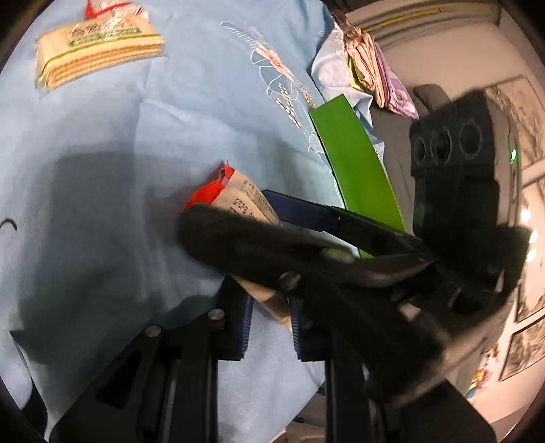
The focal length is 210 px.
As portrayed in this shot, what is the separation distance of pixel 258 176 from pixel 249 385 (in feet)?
0.482

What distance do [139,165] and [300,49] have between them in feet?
2.065

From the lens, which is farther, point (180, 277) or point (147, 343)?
point (180, 277)

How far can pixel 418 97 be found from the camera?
0.764 metres

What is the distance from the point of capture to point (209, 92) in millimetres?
150

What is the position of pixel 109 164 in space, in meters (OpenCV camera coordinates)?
(-0.079, -0.028, 0.075)

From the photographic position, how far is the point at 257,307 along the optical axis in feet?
0.391

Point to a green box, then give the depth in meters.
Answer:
(354, 164), 0.281 meters

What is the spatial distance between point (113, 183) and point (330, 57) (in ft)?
2.326

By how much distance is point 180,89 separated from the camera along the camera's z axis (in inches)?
4.90

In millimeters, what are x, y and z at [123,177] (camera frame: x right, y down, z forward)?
(-72, -22, 80)

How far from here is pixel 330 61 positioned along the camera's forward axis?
503 millimetres

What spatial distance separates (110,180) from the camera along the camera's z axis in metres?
0.075

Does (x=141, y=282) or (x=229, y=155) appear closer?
(x=141, y=282)

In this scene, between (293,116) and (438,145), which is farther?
(293,116)

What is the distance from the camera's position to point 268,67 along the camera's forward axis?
275 millimetres

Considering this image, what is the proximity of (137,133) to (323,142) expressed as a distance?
283 mm

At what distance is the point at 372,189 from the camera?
0.864 feet
